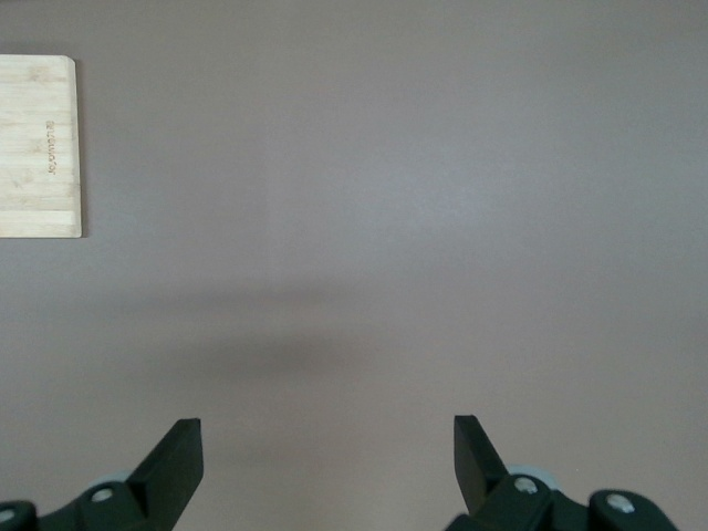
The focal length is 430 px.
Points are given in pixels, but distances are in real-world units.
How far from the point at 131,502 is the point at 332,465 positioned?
1.853 feet

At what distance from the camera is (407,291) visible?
1.967 feet

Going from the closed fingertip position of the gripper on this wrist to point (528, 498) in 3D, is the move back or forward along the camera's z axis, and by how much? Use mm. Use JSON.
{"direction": "back", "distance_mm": 64}

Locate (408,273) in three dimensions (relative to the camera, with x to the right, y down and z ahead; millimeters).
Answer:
(72, 9, 598)

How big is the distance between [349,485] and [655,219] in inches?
22.65

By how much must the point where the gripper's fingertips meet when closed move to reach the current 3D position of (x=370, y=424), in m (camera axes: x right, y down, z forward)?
(0.030, 0.166, 0.450)

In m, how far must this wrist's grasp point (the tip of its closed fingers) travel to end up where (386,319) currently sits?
0.44

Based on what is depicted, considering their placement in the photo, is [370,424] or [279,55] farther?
[370,424]

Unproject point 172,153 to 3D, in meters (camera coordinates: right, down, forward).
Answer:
(-0.254, -0.157, 0.586)

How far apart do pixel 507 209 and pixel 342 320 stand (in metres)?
0.28

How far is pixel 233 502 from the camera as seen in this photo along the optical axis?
0.62 meters

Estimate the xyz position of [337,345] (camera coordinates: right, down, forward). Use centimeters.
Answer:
(-2.7, 11.1, 60.5)

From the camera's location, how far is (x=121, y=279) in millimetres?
599

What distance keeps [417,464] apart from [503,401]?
0.507 ft

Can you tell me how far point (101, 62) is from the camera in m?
0.58

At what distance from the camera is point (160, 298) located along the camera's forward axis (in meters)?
0.60

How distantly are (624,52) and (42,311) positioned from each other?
2.899ft

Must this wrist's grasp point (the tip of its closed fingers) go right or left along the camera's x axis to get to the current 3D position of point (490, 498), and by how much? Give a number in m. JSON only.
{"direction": "right", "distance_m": 0.044}

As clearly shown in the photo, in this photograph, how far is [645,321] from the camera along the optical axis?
1.974 feet

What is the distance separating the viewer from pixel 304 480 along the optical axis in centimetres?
62.0

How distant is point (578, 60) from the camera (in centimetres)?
57.6

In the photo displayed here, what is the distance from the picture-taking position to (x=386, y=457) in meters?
0.62

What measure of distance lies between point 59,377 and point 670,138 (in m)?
0.92
